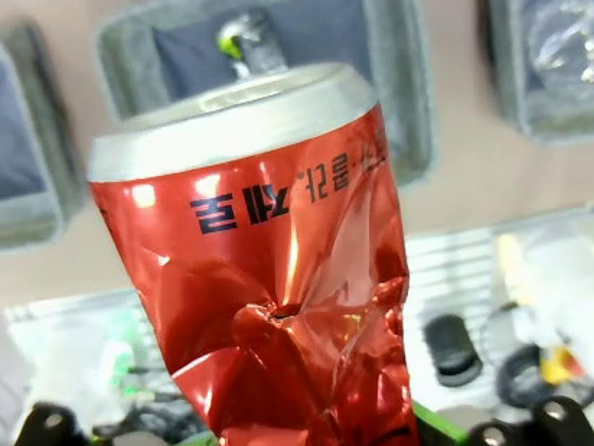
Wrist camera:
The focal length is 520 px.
1. Quick one: depth of pixel (212, 221) in millimeters? Return JSON.
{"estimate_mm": 86}
2. Measure the straight-line distance from pixel (238, 263) to the red can located at (277, 308). [millimeters] Return JSON.
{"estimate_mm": 11}
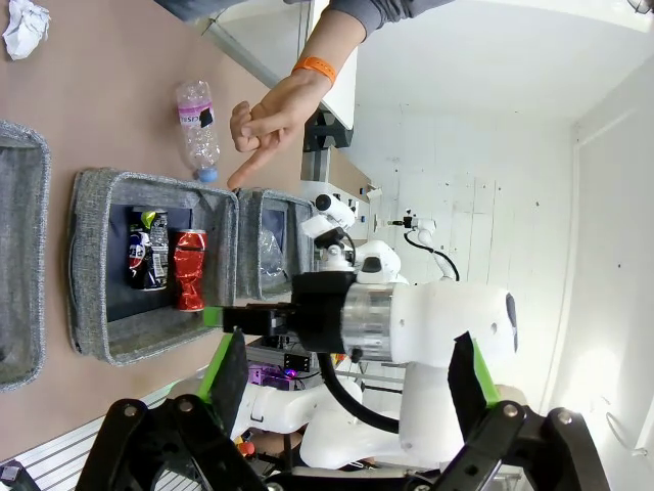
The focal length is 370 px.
3. Quick one: depth of pixel (562, 213) in millimeters? Return JSON.
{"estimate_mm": 3169}
4. Measure the straight-line distance from pixel (562, 77) to the pink-labelled bottle located at (197, 122). [millimeters] Return JSON.
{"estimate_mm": 2900}
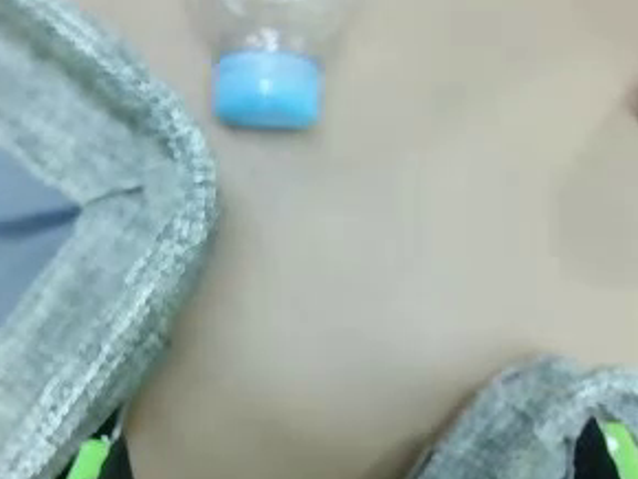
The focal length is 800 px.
5. Quick one: depth of pixel (144, 453) in millimeters? Return JSON.
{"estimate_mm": 237}
6. Measure the straight-line distance from pixel (144, 453) to pixel (597, 436). [millimeters] Return JSON.
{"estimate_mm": 151}
